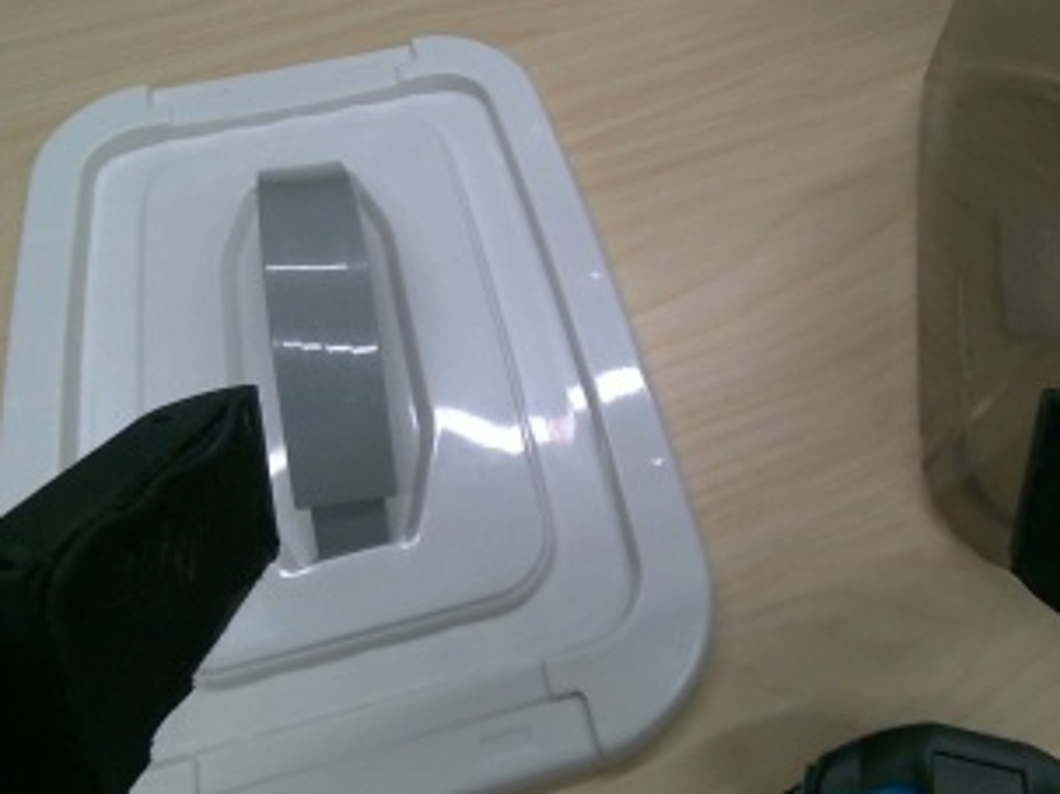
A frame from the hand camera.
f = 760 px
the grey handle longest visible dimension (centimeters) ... 9.7
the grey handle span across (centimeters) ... 2.5
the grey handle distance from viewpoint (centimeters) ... 17.9
